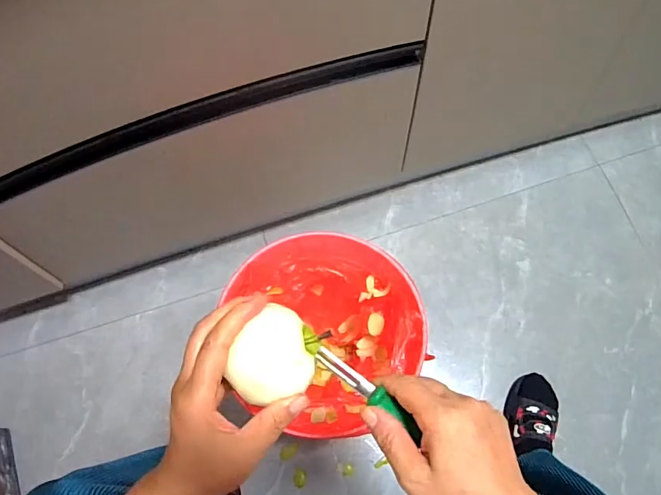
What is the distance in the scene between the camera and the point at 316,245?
68.4 centimetres

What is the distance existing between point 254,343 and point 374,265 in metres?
0.393

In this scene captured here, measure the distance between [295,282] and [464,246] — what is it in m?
0.450

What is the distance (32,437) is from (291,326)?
0.851m

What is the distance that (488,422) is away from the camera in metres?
0.293

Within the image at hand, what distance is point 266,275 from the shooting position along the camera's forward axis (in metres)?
0.651

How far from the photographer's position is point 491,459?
279mm

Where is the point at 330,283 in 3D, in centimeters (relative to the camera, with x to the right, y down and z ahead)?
(0.0, 5.2, 69.0)

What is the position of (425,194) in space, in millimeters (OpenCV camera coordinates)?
(205, -115, 1018)

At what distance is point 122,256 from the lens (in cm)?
93.6

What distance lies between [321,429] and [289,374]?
0.966 ft

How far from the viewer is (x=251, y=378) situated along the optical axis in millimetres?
318

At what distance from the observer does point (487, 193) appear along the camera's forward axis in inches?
40.31

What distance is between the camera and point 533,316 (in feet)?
3.004

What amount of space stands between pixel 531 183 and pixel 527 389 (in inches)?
18.64

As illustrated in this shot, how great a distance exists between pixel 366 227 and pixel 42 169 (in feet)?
2.079

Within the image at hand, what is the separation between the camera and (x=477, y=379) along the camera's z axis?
0.872 m

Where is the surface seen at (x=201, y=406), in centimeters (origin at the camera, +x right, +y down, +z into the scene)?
(-8.5, 10.6, 29.9)
